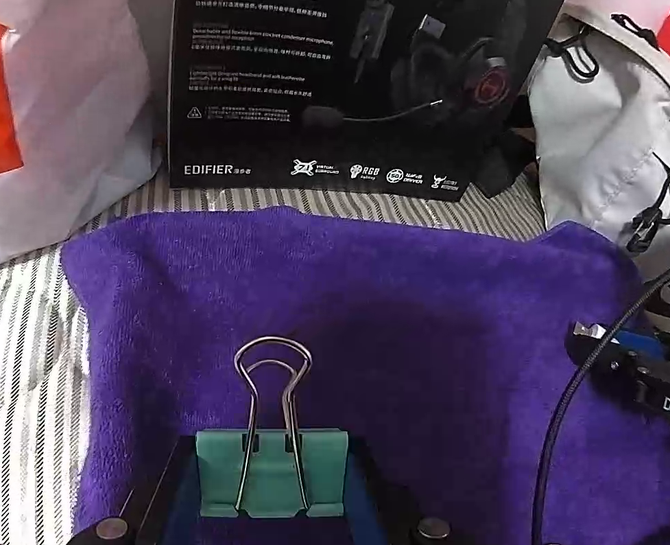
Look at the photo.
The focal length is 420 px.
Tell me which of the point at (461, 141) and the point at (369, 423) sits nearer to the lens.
I'd say the point at (369, 423).
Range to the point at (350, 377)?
The point at (350, 377) sits about 19 cm away.
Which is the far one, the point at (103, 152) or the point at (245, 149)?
The point at (245, 149) is further.
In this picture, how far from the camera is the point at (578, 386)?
Close to 23 cm.
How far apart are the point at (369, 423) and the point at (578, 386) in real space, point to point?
They're about 15 cm apart.
